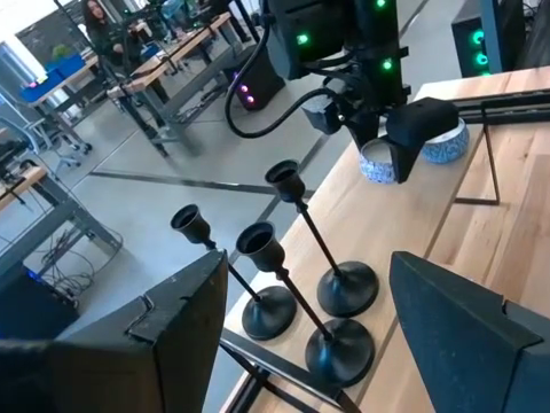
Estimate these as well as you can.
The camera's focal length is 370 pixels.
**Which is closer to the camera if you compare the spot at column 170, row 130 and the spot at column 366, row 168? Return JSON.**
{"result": "spot at column 366, row 168"}

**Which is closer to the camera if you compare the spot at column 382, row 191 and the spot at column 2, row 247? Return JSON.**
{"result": "spot at column 382, row 191"}

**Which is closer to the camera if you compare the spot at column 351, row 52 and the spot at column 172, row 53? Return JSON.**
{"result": "spot at column 351, row 52"}

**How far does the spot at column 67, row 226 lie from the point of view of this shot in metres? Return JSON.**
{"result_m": 3.21}

